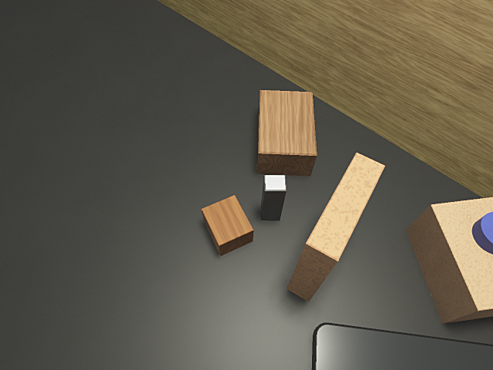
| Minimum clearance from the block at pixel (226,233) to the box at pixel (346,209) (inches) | 1.7 |
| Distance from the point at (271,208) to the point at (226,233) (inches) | 1.7 |
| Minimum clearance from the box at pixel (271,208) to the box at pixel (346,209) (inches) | 1.3 |
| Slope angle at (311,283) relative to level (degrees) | 90 |
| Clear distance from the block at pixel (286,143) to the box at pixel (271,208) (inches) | 1.3 |
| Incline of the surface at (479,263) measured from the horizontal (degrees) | 0 |
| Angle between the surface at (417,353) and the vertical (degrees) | 90 |
